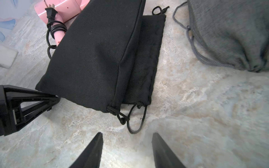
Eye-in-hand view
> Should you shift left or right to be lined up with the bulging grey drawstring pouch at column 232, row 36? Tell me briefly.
Right, I think.
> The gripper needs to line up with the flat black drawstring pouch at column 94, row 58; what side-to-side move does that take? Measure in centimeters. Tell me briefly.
Best guess: 6.3 cm to the left.
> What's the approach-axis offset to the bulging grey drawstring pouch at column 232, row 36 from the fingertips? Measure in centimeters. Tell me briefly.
About 9.6 cm.
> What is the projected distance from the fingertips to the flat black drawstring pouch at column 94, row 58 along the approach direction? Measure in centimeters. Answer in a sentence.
It's 11.1 cm.
